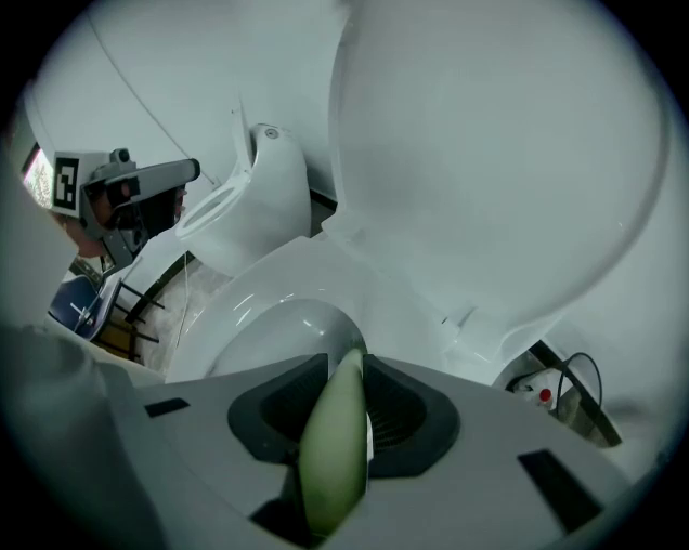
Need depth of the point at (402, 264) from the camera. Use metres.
about 0.232 m

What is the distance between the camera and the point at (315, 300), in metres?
about 0.247 m

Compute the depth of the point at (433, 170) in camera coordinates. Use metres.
about 0.137 m

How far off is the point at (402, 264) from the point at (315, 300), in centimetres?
about 14.0 cm

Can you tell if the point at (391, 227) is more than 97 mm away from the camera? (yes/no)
yes

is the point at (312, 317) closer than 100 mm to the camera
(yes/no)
no

